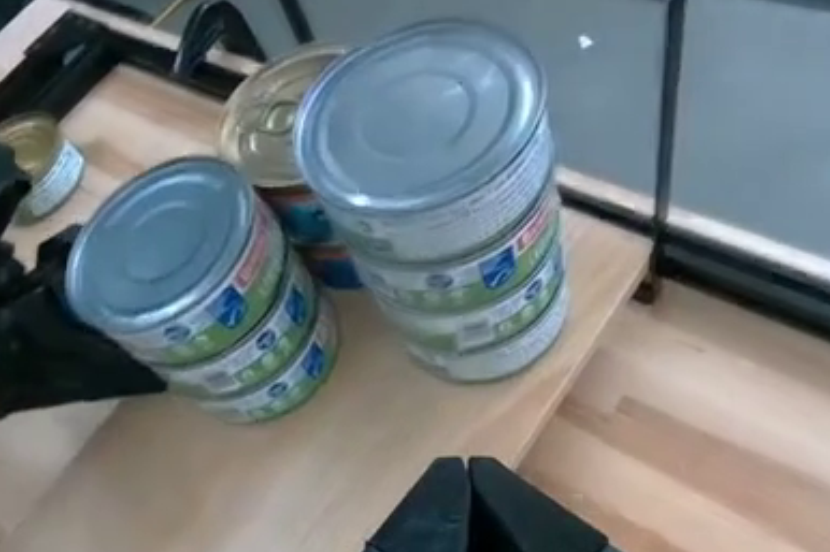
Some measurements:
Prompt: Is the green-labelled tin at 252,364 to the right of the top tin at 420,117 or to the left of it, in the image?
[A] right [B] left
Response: [B] left

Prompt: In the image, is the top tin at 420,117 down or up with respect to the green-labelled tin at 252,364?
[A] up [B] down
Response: [A] up

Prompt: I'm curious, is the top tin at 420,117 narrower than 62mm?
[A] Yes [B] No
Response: [B] No

